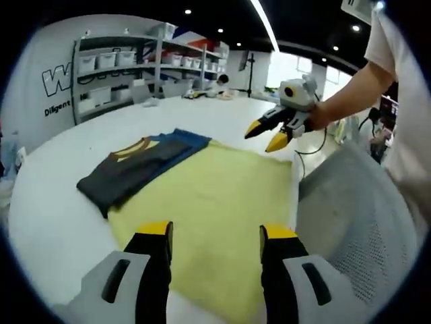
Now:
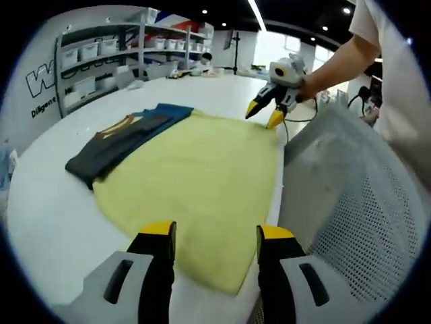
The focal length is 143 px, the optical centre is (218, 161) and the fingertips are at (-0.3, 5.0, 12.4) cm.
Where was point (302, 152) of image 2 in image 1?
[315, 191]
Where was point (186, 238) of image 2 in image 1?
[194, 268]
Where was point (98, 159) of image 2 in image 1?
[113, 185]
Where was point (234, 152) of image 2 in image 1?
[251, 190]
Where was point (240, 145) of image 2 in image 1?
[256, 181]
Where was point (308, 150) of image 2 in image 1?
[321, 186]
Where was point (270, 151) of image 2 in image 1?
[285, 189]
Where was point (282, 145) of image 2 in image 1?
[297, 182]
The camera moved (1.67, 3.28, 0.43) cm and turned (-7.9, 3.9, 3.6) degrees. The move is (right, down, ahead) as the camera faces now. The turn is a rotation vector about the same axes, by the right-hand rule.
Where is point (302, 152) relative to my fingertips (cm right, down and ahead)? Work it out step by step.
Same point in image 1: (315, 191)
Lens distortion: too large to triangulate
Depth ≈ 25.3 cm
Right of the camera ≈ 16.9 cm
Down from the camera ≈ -1.7 cm
From the fingertips = (right, down, depth) - fingertips = (16.9, -1.7, 25.3) - (-0.3, 5.0, 12.4) = (17.2, -6.7, 12.9) cm
Is that point where the fingertips would close? no
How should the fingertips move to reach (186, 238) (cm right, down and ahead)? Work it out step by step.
Same point in image 1: (194, 268)
Lens distortion: too large to triangulate
Depth ≈ 13.6 cm
Right of the camera ≈ -3.5 cm
Down from the camera ≈ 8.4 cm
From the fingertips = (right, down, depth) - fingertips = (-3.5, 8.4, 13.6) - (-0.3, 5.0, 12.4) = (-3.2, 3.4, 1.2) cm
Is that point where the fingertips would close? no
